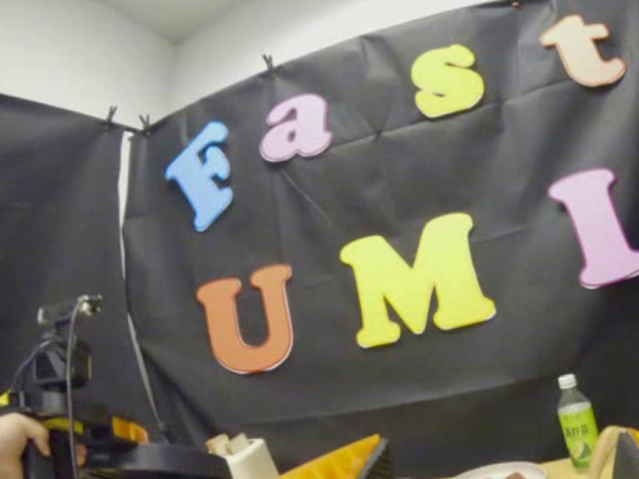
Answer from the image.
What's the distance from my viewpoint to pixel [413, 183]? 115.7 cm.
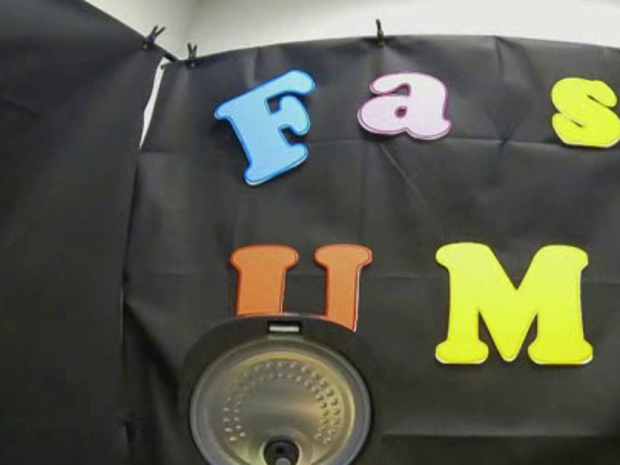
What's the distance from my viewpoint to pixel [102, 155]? 114.0 cm.
